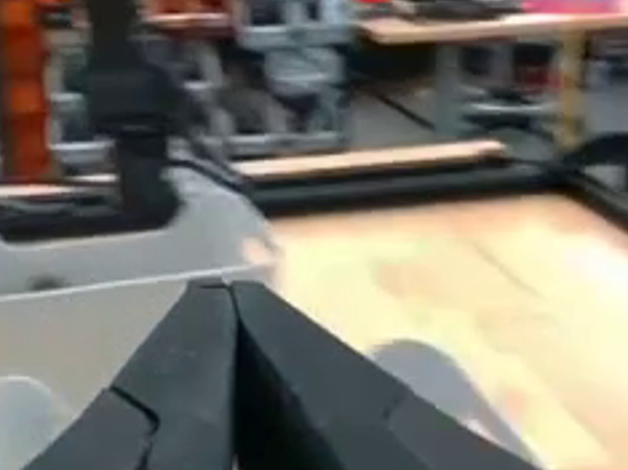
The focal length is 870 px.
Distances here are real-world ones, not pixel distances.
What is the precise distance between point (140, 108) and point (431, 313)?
277mm

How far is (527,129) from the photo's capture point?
3.49 m

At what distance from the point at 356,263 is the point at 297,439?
23.84 inches

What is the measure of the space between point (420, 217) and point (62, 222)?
31.0 cm

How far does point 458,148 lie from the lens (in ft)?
3.00

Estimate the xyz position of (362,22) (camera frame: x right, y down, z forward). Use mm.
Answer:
(123, -580, 2382)

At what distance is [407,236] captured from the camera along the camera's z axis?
2.394 feet

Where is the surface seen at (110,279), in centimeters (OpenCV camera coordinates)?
(-13.7, 3.0, 57.3)

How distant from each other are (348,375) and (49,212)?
0.70 metres

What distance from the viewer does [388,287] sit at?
635 millimetres

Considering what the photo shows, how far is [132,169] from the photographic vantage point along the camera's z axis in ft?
2.39

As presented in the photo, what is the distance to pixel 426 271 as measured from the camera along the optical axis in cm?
65.9

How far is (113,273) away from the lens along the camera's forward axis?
0.57 metres

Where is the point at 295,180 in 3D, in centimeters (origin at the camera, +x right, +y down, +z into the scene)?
(-2.1, -5.3, 83.7)

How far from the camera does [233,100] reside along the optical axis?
2383 mm

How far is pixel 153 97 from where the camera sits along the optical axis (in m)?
0.68
